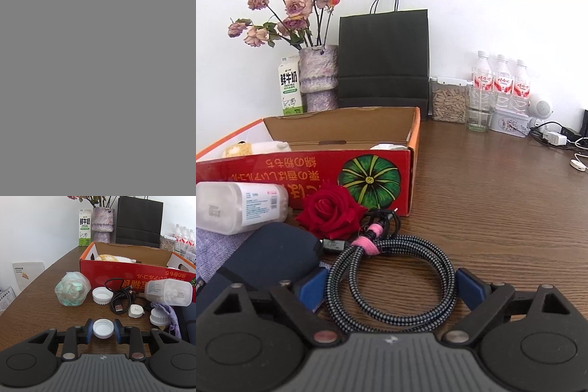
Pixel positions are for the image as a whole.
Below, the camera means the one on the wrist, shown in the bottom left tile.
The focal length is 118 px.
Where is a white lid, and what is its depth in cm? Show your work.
Pixel: (102, 295)
Edges: (92, 295), (112, 295)
Size in the image = 112 − 92 = 20 px
True size ≈ 4.0 cm
Distance = focal length × true size ÷ size in the image = 118 × 4.0 ÷ 20 = 23.6 cm
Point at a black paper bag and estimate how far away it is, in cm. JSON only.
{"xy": [139, 219], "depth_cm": 55.2}
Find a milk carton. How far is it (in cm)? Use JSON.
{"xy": [85, 229], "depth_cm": 63.2}
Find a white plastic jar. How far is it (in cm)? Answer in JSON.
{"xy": [169, 292], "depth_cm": 16.1}
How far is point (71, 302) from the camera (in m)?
0.212
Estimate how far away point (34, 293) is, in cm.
25.5
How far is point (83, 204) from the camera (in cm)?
61.7
